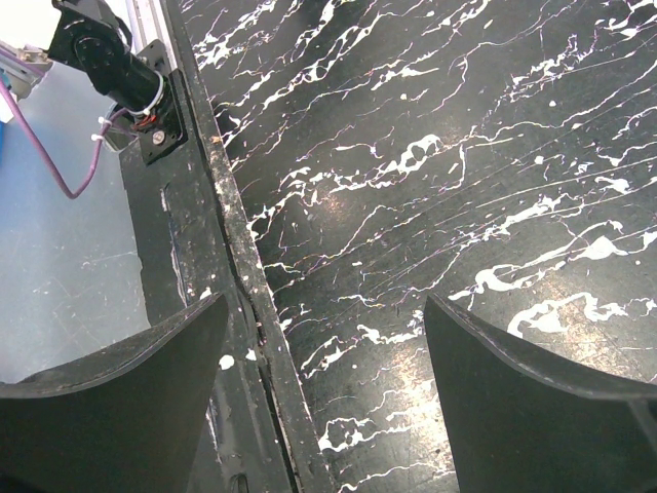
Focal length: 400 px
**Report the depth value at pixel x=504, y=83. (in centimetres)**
I'd estimate 33.8 cm.

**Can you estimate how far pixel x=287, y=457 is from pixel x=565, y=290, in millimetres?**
Around 259 mm.

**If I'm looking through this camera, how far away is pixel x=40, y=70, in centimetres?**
Roughly 71.6 cm.

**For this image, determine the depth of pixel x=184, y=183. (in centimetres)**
Its depth is about 48.3 cm.

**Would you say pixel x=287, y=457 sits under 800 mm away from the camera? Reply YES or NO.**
YES

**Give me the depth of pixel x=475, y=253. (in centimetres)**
Its depth is about 31.2 cm.

